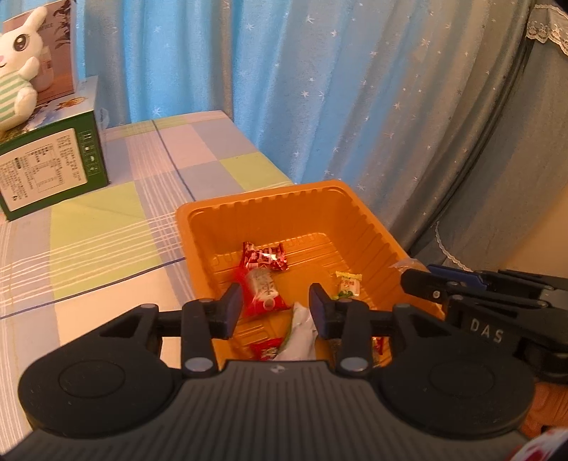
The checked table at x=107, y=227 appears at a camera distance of 30 cm.
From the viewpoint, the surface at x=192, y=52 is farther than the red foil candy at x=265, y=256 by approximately 23 cm.
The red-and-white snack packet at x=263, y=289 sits 25 cm from the camera.
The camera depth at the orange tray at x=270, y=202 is 30 cm.
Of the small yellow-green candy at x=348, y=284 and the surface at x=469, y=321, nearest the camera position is the surface at x=469, y=321.
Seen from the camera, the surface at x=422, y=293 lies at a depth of 16 cm.
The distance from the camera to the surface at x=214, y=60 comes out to 52 cm.
